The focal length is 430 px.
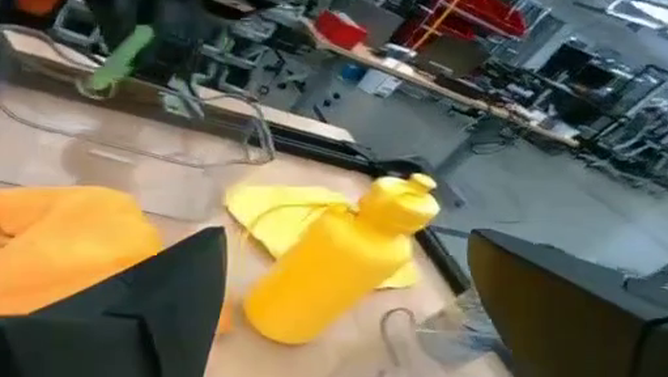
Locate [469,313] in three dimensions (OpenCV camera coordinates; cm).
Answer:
(12.6, 11.6, 42.2)

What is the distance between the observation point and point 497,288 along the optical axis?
100 millimetres

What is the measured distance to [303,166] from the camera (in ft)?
2.171

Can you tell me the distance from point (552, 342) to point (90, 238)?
1.034 feet

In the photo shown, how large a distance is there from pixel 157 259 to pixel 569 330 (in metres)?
0.075

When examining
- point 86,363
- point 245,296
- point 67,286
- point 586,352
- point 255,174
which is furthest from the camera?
point 255,174

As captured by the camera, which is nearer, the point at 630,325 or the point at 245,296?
the point at 630,325

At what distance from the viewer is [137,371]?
0.062 m

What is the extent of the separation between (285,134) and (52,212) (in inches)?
16.51

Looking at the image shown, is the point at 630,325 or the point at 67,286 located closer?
the point at 630,325

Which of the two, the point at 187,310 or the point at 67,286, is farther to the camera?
the point at 67,286

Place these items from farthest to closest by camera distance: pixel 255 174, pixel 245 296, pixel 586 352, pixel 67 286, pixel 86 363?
pixel 255 174, pixel 245 296, pixel 67 286, pixel 586 352, pixel 86 363

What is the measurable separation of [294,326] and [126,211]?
0.168 metres

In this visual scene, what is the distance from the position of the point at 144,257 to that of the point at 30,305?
0.267 feet

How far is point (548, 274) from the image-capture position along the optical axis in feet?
0.272

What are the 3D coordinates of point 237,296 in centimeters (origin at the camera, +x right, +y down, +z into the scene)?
(-8.9, 9.8, 40.0)

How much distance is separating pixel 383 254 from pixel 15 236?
0.906ft

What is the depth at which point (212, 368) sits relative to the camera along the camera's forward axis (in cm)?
33.1

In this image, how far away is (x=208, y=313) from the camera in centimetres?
9.2

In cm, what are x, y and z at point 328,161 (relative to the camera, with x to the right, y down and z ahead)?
(-1.0, -4.4, 71.8)

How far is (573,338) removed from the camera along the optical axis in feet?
0.254

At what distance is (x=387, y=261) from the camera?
0.330m

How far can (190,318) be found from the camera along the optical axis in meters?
0.082
